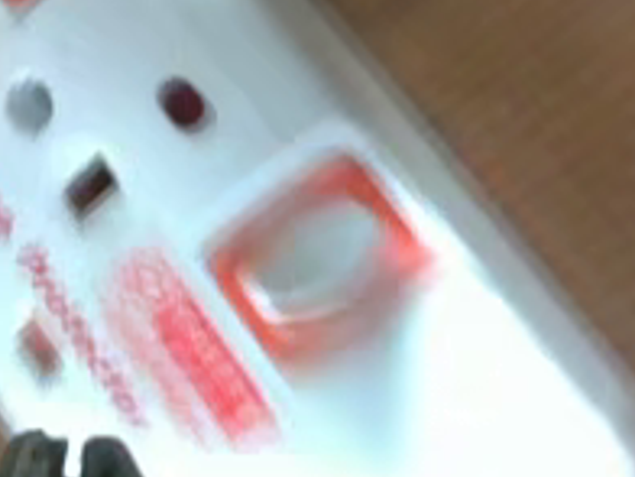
- How much distance separates the camera from pixel column 429, row 228 (cm)? Number only.
= 12.4
- What distance separates pixel column 150, row 365 from the camera (cm)? Number only.
= 13.7
- Can you tell how far pixel column 487, row 241 is from the camera (cm)? Number only.
= 13.1
- I'd like the distance from the camera to pixel column 8, row 287. (in cm) Number only.
= 14.1
- How far from the camera would you say pixel column 516, row 368 is (cm)? Number only.
= 12.5
